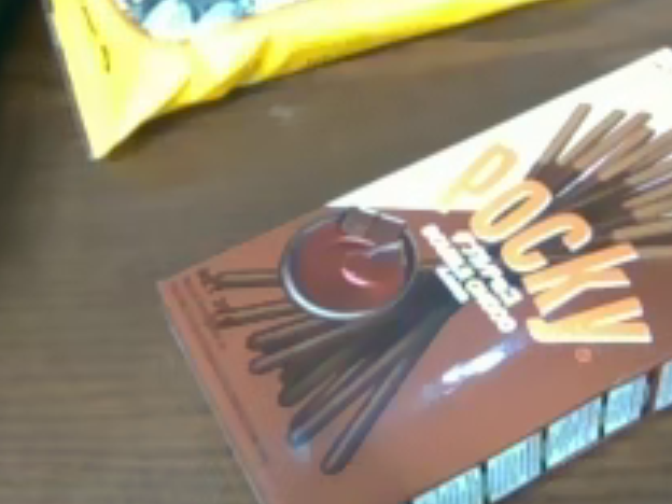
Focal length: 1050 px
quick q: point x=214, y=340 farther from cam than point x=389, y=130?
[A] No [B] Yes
[A]

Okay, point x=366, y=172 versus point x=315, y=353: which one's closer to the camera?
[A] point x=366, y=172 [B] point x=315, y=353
[B]

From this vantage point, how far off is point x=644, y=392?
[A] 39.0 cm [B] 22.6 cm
[B]

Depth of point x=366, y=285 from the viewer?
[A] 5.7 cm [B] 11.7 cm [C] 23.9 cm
[C]

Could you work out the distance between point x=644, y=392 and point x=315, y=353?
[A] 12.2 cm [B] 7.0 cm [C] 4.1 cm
[B]

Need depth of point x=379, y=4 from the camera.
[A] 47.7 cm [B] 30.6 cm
[B]

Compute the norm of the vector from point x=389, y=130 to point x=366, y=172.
1.7 cm

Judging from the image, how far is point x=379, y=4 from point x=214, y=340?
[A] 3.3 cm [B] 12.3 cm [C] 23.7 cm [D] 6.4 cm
[B]

